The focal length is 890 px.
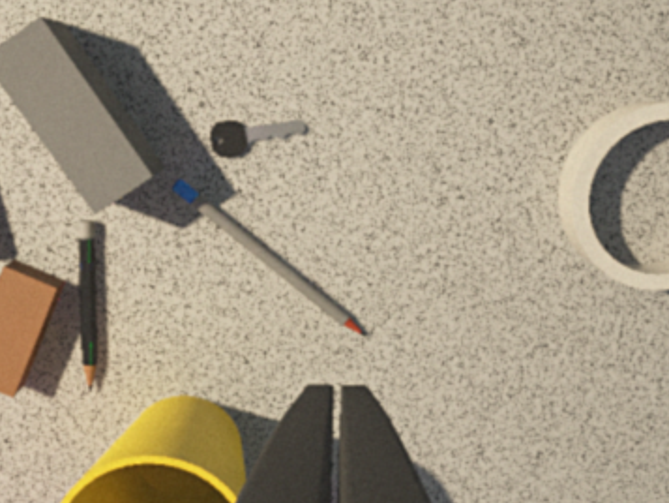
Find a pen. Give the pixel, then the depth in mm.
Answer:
(265, 256), 452 mm

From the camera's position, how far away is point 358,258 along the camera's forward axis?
461 millimetres

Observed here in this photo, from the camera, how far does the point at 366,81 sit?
1.459ft

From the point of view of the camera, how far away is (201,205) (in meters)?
0.446

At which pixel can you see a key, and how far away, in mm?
(244,136), 444 mm

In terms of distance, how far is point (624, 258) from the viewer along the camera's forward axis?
0.466 m

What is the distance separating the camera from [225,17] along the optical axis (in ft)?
1.433

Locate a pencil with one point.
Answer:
(87,297)

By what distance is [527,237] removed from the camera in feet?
1.515

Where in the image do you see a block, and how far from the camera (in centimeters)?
[74,111], 40.3 centimeters

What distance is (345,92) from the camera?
1.461 ft

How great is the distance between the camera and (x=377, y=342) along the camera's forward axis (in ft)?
1.541

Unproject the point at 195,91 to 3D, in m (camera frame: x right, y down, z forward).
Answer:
(-0.068, -0.079, 0.443)
